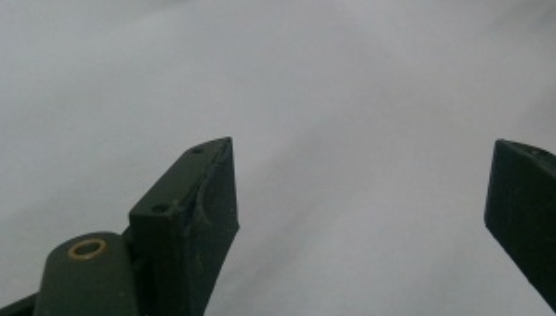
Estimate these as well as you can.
I'd like the distance from the camera to the spot at pixel (381, 126). Use cm.
20.2 cm
I'd like the distance from the camera to the spot at pixel (89, 191). Use cm.
15.7 cm
I'd like the distance from the camera to the spot at pixel (516, 300). Use cm.
17.1 cm
I'd like the distance from the camera to the spot at pixel (488, 302). Use cm.
16.8 cm
I'd like the distance from the camera to the spot at pixel (318, 97). Use cm.
20.2 cm
I'd like the distance from the camera to the spot at pixel (433, 185). Use cm.
19.1 cm
Give me the range from the camera to the spot at pixel (145, 180). Use cm.
16.3 cm
